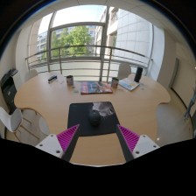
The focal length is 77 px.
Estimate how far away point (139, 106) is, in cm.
55.4
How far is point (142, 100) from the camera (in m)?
0.621
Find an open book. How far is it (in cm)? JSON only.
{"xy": [129, 85], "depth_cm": 79.5}
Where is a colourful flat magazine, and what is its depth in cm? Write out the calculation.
Pixel: (95, 87)
Opposite edges: (80, 87), (110, 87)
Span in pixels = 110 - 80 = 30 px
Physical span ~ 27.7 cm
Depth = focal length * physical span / span in pixels = 77 * 27.7 / 30 = 71.1 cm
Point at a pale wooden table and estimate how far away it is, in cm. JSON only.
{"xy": [52, 103], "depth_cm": 50.1}
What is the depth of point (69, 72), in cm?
192.0
